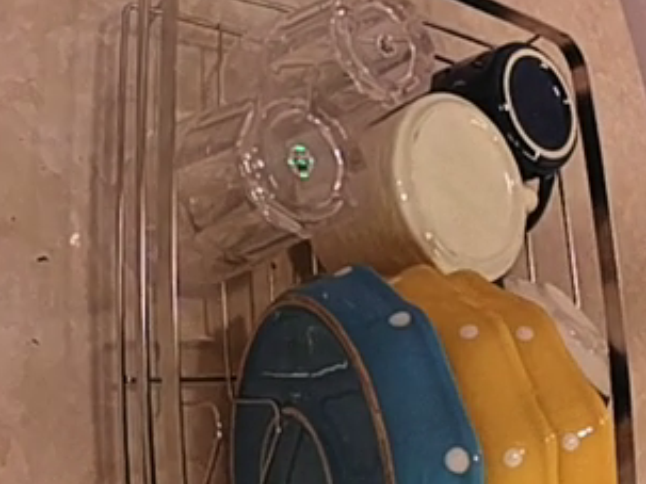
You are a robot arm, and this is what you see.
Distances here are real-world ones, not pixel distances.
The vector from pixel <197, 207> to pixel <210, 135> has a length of 31 mm.
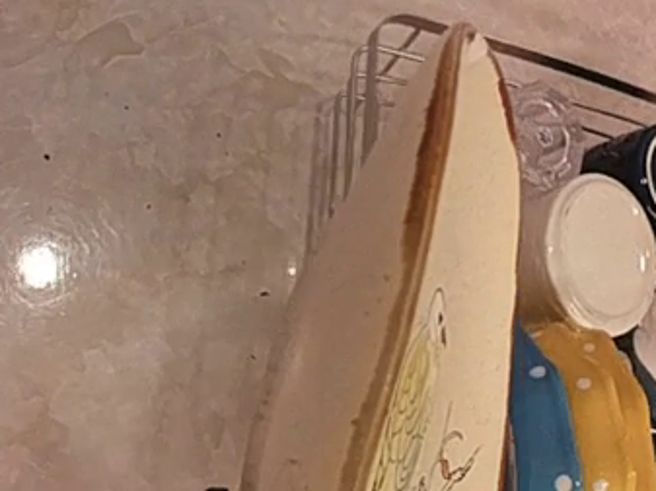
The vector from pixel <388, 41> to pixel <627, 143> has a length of 190 mm.
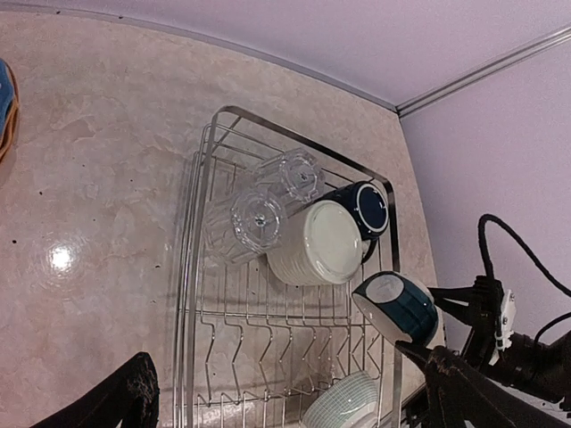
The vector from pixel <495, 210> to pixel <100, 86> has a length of 865 mm.
